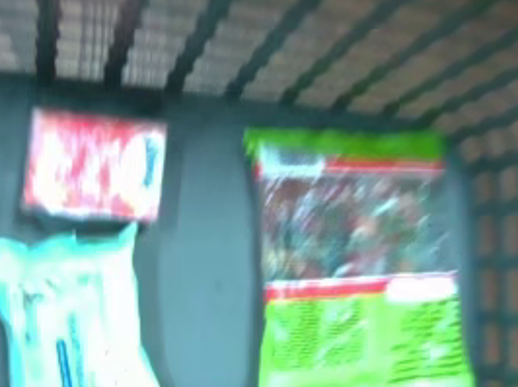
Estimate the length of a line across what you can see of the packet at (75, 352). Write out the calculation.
Physical size ≈ 6.8 cm
Edges: (9, 364), (139, 341)
Apparent size = sqrt((139 - 9)^2 + (364 - 341)^2) = 132 px
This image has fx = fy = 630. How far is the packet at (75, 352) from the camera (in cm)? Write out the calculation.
Distance = focal length * physical size / apparent size = 630 * 6.8 / 132 = 32.5 cm
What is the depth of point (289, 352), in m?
0.369
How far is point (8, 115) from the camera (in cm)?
36.5
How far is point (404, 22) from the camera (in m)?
0.298
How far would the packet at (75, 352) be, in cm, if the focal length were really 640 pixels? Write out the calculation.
Distance = focal length * physical size / apparent size = 640 * 6.8 / 132 = 33.0 cm
